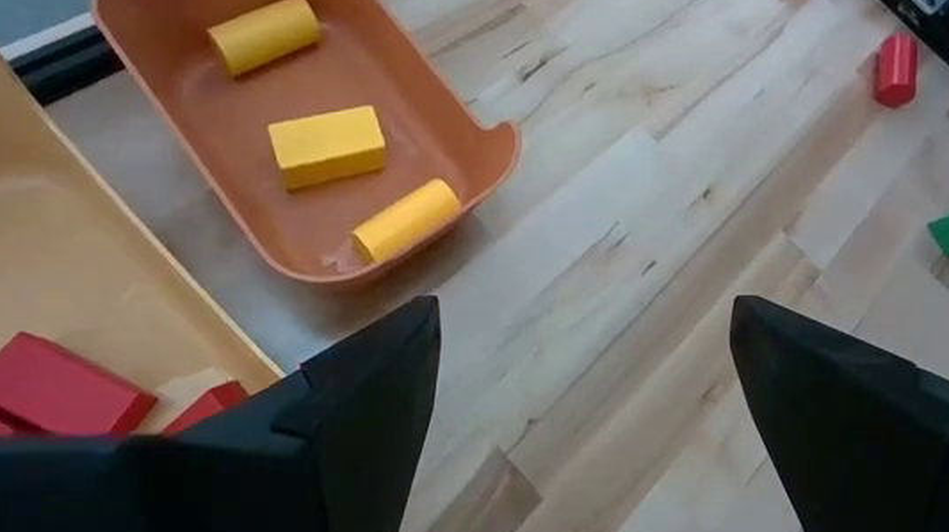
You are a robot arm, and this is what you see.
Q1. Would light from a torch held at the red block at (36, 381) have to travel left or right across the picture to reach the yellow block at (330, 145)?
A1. Right.

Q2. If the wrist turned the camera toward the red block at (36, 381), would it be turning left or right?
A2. Left.

